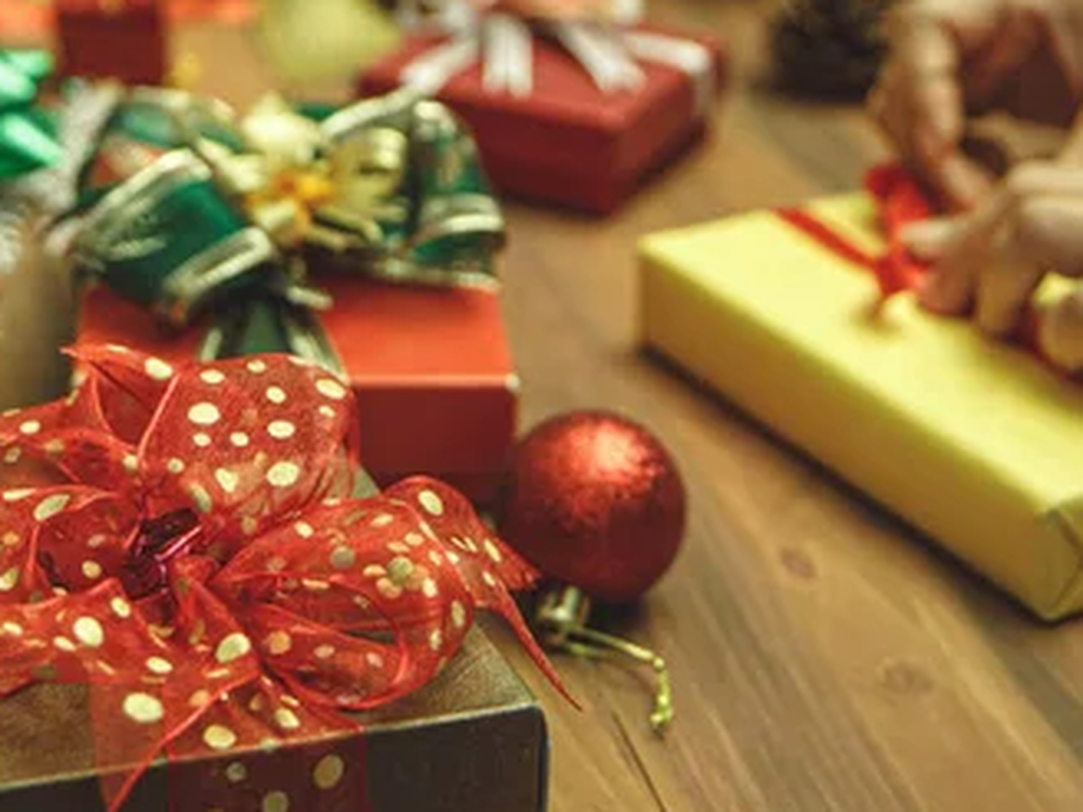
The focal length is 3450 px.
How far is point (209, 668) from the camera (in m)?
0.66
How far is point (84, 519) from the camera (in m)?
0.69
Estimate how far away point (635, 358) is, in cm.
92.9
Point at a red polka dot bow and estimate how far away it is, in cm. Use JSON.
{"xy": [186, 559], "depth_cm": 68.8}
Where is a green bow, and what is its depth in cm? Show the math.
Pixel: (279, 209)
Opposite edges: (67, 229), (496, 203)
Size in pixels = √((496 − 67)² + (229 − 203)²) = 430 px
Actual size ≈ 10.7 cm
Distance from the camera = focal length × actual size / size in pixels = 3450 × 10.7 / 430 = 85.8 cm
